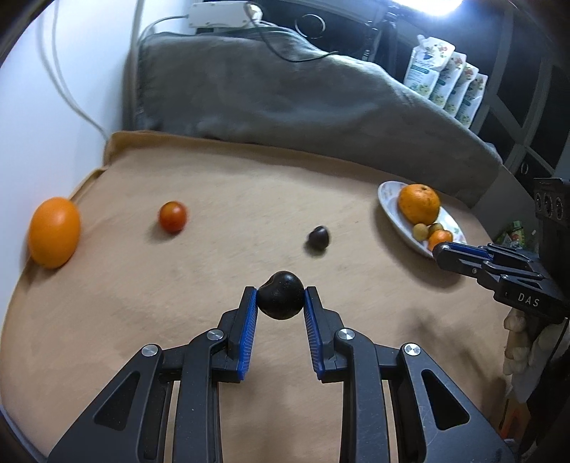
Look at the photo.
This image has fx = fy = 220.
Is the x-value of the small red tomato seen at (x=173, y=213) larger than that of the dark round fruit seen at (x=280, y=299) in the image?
no

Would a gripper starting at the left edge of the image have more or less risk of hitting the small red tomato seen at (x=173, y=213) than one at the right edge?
more

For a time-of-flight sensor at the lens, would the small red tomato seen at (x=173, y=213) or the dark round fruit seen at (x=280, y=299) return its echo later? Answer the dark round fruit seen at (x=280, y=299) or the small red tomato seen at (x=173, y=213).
the small red tomato

